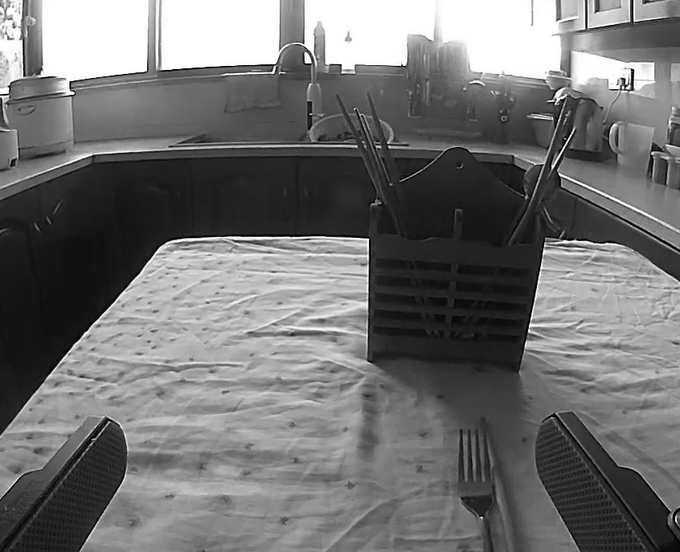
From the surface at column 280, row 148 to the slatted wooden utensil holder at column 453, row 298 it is 1223 millimeters.
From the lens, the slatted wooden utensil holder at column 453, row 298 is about 413 millimeters away.
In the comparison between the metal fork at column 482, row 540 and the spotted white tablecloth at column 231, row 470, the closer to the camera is the metal fork.
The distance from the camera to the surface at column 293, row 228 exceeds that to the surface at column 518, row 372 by 1200 millimeters.
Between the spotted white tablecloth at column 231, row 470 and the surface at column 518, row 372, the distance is 263 millimeters.
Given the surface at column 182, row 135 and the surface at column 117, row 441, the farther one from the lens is the surface at column 182, row 135.
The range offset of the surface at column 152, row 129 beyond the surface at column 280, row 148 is 512 millimeters.
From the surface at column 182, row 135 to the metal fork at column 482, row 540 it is 2089 millimeters.
